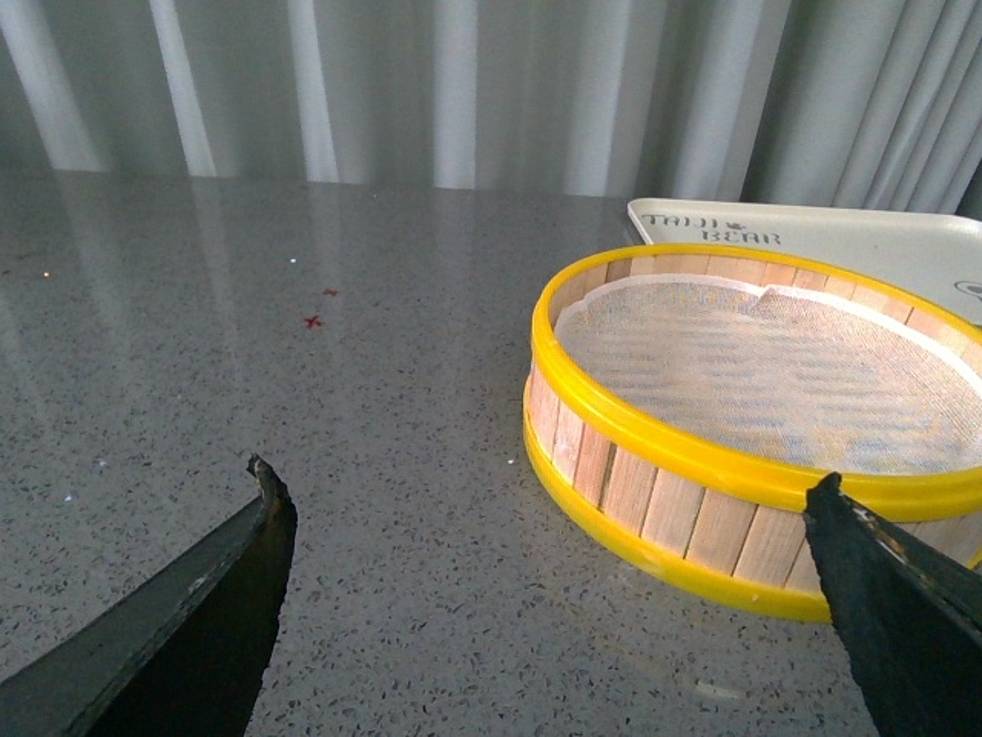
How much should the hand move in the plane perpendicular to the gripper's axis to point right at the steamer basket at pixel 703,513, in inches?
right: 2.6 inches, down: 3.2 inches

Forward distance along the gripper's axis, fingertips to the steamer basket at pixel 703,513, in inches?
3.4 inches

